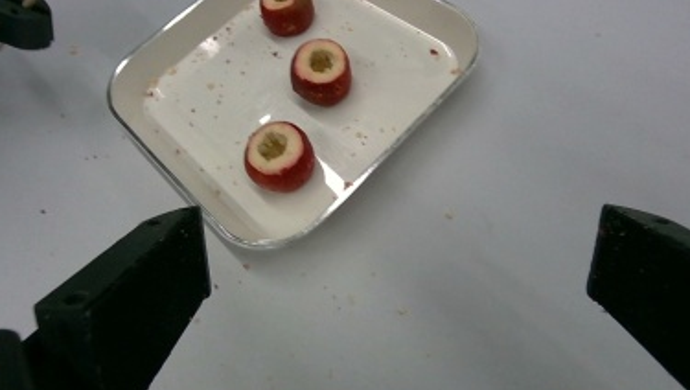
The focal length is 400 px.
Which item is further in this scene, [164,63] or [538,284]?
[164,63]

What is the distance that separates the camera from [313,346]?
157mm

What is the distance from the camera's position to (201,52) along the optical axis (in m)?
0.232

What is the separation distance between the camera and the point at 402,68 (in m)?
0.200

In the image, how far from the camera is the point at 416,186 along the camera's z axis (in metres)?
0.177

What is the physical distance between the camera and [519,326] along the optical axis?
0.146 m

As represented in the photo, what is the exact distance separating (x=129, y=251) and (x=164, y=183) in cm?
14.2

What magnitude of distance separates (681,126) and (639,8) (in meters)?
0.070

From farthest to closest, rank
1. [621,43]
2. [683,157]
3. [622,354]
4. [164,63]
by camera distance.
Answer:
[164,63] → [621,43] → [683,157] → [622,354]

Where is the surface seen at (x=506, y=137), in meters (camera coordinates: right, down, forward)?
(0.074, -0.026, 0.178)

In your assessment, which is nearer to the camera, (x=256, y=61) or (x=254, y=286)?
(x=254, y=286)

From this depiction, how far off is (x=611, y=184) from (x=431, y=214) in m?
0.075

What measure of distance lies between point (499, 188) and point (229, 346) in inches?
5.11

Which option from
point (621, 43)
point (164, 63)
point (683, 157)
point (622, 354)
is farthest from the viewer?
point (164, 63)

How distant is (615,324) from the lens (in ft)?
0.460

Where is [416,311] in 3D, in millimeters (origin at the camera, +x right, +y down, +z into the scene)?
(28, 45, 155)

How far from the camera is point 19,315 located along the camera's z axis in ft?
0.612

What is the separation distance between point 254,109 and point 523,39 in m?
0.142

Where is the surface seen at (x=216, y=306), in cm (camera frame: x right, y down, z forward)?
(-5.4, 4.7, 17.1)

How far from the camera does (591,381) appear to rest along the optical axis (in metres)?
0.135

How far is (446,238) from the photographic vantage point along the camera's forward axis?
0.165 metres

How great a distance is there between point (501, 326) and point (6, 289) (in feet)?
0.730

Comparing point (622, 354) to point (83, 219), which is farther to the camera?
point (83, 219)
